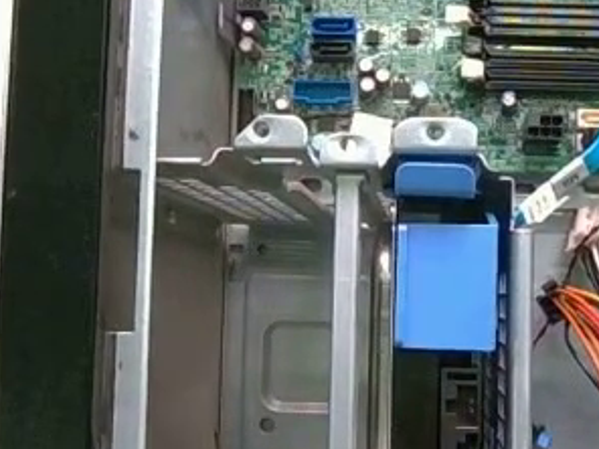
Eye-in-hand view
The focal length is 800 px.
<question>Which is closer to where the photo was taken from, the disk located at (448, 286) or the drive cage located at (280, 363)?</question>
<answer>The disk is closer.</answer>
